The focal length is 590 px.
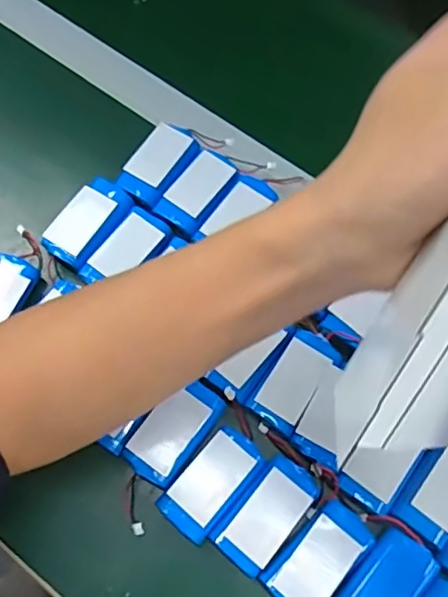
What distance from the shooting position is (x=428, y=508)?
359 millimetres

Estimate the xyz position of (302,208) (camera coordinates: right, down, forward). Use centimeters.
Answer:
(3.1, -3.5, 23.2)

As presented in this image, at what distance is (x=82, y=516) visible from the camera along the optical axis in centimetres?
36.0

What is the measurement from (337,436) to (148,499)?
0.125 m

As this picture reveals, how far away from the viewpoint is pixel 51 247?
416mm

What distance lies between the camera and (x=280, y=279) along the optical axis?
246mm

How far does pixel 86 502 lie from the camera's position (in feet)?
1.189

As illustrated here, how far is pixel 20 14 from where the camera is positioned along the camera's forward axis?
52.4 cm

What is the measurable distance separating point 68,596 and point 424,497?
22.2 centimetres

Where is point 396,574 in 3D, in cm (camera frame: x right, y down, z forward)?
(10.3, 16.4, 35.1)

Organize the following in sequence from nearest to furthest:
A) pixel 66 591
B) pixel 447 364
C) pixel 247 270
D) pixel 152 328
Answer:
pixel 447 364, pixel 247 270, pixel 152 328, pixel 66 591

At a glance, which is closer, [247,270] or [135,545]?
[247,270]

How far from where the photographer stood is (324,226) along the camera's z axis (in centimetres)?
22.6

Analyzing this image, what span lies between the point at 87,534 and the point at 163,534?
0.047 metres

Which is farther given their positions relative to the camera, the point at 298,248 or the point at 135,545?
the point at 135,545

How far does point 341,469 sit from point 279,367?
7.4cm

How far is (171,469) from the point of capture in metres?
0.364

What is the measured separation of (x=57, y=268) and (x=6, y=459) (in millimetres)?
154

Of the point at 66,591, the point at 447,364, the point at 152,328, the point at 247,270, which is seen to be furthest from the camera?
the point at 66,591

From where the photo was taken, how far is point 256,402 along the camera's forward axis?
382 millimetres

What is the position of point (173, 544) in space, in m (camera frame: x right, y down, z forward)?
(-0.032, 0.153, 0.366)

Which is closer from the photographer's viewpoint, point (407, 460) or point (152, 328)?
point (152, 328)

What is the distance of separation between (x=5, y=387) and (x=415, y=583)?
261mm
